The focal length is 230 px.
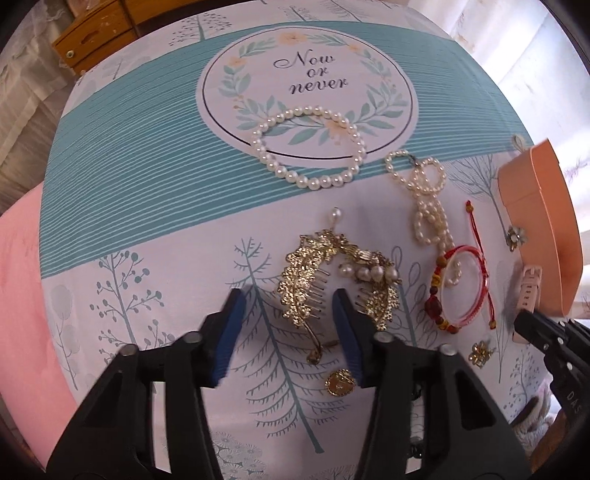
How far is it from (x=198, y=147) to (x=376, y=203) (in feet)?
0.430

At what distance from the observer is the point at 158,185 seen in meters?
0.143

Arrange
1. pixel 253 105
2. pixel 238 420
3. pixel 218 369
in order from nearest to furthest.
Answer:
pixel 218 369 → pixel 238 420 → pixel 253 105

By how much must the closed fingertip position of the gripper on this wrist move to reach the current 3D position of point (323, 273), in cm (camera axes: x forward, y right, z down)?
(0.0, 2.0, -1.1)

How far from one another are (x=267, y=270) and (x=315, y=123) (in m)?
0.110

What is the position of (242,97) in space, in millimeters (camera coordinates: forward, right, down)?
(159, -38, -109)

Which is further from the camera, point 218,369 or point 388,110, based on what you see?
point 388,110

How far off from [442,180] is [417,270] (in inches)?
2.88

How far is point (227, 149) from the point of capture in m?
0.148

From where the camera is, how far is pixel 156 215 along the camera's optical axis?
0.453ft

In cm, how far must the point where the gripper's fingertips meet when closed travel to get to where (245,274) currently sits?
2.8

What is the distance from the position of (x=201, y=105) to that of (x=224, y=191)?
87 millimetres

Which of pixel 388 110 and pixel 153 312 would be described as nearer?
pixel 153 312

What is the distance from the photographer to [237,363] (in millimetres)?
119

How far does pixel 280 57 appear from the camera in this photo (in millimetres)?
172

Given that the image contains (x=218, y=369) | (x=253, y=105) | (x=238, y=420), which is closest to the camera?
(x=218, y=369)

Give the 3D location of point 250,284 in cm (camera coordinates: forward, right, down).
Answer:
(12.9, -2.3, 3.1)

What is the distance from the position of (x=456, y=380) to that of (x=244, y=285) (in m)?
0.117

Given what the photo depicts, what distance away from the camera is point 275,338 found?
0.123 metres

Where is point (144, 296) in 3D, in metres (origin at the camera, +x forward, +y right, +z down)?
(0.126, -0.097, 0.044)

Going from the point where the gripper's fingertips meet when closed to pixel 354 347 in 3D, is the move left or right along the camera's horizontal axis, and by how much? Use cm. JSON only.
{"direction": "right", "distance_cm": 2.6}

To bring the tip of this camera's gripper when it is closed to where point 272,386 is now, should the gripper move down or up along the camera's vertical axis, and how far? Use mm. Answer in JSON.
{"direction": "down", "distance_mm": 60}

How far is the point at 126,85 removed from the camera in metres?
0.171

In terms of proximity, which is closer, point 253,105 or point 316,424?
point 316,424

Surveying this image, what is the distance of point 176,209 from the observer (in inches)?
5.47

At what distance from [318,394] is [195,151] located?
0.185 metres

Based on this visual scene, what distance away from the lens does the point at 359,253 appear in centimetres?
13.0
